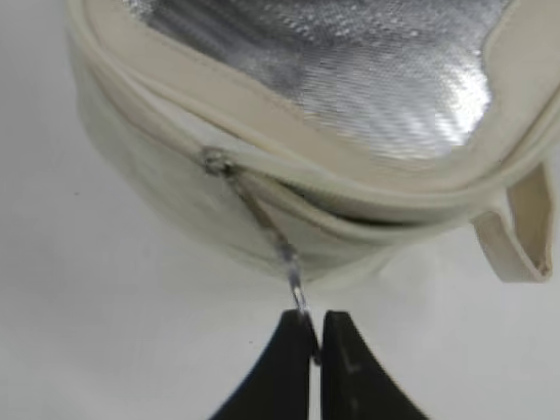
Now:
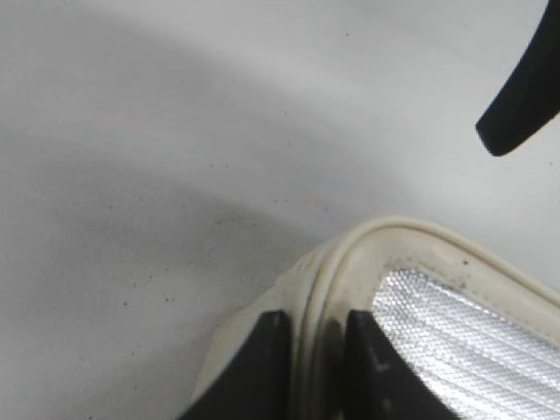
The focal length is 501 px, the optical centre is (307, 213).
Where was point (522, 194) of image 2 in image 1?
out of view
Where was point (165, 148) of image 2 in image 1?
out of view
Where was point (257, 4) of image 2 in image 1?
out of view
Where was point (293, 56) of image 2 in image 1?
out of view
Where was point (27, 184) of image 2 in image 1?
out of view
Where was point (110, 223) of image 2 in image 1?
out of view
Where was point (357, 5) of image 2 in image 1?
out of view
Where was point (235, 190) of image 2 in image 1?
out of view
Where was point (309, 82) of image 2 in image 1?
out of view
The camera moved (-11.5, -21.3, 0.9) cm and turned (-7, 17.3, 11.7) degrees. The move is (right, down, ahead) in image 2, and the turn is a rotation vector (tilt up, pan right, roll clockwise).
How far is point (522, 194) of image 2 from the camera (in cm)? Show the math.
Match in image 1: out of view, so can't triangulate
Depth by eye ≈ 28.7 cm
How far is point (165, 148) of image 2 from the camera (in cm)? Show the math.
Match in image 1: out of view, so can't triangulate
Depth by eye ≈ 23.6 cm
